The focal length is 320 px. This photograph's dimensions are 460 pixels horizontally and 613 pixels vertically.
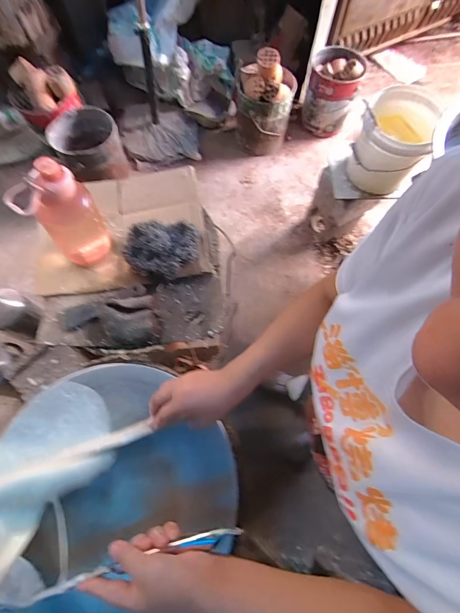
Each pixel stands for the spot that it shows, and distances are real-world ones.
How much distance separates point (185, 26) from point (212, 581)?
2291 mm

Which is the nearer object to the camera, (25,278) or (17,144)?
(25,278)

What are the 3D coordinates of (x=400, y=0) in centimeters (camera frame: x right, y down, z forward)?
(101.0, -181.5, 189.3)

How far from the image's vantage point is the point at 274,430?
1.248m

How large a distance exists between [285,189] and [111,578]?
1.778 metres

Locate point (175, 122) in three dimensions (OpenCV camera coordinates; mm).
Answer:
(-320, -1079, 1871)

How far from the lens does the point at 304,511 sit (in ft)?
3.969

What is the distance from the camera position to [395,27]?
6.834ft

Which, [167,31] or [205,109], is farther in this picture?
[205,109]

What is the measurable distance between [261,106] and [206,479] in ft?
5.392

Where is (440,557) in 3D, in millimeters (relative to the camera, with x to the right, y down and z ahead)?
(141, 167, 213)

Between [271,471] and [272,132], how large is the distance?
1654mm

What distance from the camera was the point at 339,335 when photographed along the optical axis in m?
0.322

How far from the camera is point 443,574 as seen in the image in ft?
0.691

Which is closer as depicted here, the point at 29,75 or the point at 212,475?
the point at 212,475

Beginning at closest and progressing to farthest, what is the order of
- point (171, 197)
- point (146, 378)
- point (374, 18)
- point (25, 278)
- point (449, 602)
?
point (449, 602), point (146, 378), point (171, 197), point (25, 278), point (374, 18)

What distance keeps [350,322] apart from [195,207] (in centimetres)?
57.4

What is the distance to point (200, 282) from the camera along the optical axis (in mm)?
727

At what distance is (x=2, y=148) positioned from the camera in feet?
6.101

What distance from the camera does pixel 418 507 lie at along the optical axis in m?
0.231

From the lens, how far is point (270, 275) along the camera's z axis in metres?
1.572

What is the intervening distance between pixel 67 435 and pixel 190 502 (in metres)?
0.213

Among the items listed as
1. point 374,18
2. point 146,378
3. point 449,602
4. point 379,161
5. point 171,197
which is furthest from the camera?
point 374,18
